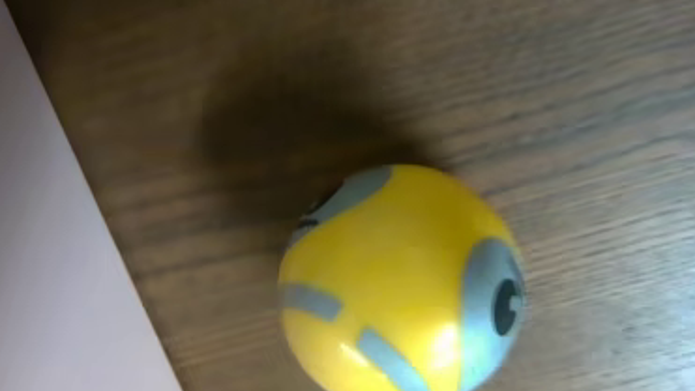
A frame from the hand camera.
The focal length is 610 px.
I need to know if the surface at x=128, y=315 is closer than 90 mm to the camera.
No
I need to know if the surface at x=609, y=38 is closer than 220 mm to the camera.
Yes
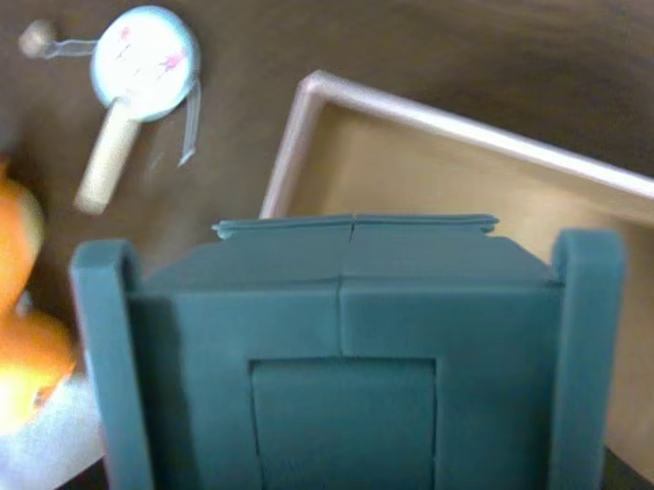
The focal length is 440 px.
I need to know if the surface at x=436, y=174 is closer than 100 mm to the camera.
No
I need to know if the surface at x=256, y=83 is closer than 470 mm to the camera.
Yes
